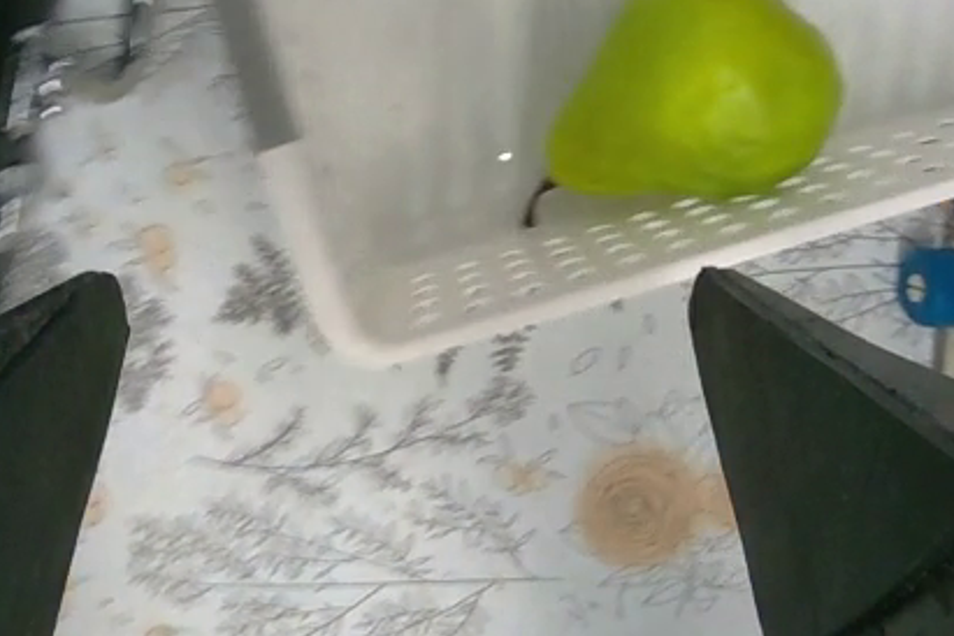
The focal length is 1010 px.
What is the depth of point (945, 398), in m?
0.09
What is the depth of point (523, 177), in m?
0.35
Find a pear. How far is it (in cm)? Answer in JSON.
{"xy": [699, 84], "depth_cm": 27.9}
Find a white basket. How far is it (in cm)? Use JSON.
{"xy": [904, 182], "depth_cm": 27.5}
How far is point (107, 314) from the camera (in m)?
0.14
